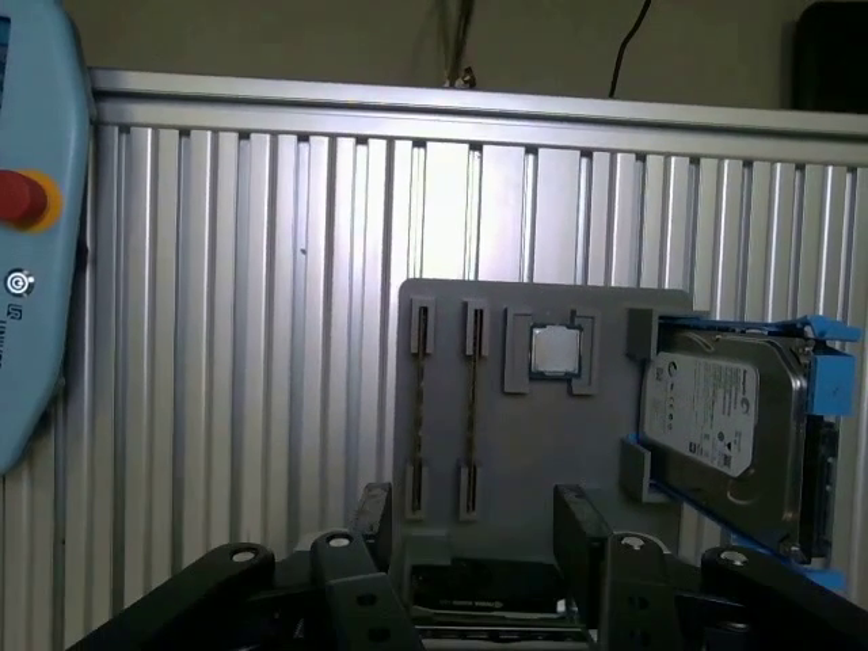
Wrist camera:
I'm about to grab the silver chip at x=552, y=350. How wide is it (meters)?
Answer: 0.033 m.
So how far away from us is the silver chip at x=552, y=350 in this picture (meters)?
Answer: 0.360 m.
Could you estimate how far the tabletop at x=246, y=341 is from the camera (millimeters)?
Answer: 367 mm.
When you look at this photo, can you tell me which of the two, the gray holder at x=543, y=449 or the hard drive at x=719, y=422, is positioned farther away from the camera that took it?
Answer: The gray holder.
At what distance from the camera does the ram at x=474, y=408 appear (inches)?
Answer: 14.4 in.
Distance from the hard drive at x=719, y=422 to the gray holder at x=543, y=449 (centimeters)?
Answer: 12.3 cm.
